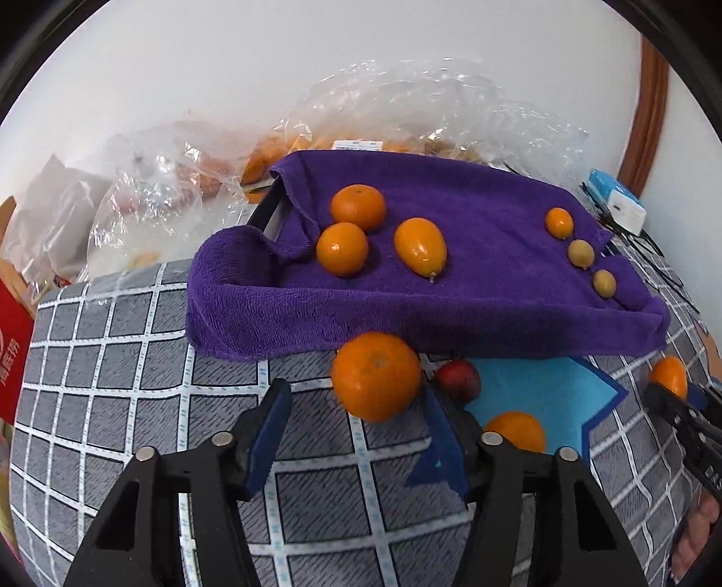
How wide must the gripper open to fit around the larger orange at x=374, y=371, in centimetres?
3.7

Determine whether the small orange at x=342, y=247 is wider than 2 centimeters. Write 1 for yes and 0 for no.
1

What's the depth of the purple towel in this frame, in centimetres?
17.3

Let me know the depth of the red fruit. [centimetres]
11.5

